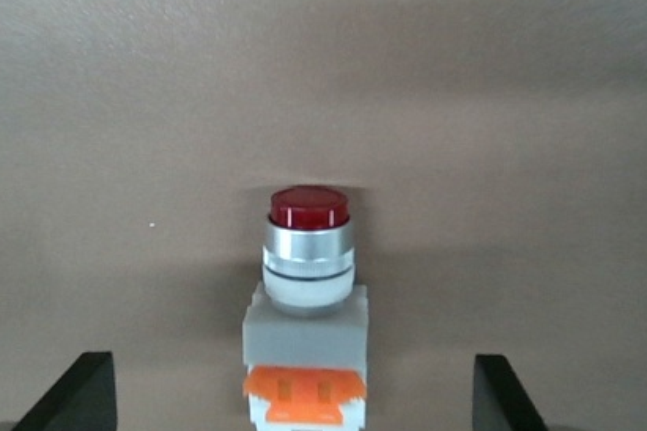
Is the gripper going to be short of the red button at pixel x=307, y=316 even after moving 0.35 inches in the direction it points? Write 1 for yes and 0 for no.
1
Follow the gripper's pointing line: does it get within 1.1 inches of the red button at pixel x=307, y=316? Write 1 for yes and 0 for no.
1
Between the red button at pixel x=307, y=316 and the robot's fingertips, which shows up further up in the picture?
the red button at pixel x=307, y=316
